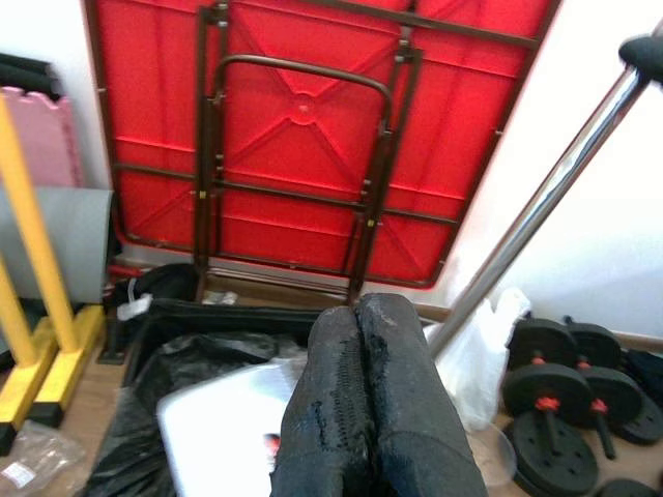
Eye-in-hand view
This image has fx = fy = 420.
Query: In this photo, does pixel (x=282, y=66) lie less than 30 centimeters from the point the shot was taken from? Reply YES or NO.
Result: NO
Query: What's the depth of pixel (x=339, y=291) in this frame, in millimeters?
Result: 1122 millimeters
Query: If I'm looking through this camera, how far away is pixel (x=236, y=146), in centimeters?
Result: 92.6 centimeters
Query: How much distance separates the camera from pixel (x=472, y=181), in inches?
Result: 38.2 inches
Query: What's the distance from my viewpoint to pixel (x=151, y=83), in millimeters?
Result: 853 millimeters
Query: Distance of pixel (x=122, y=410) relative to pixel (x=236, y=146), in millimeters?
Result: 564 millimeters
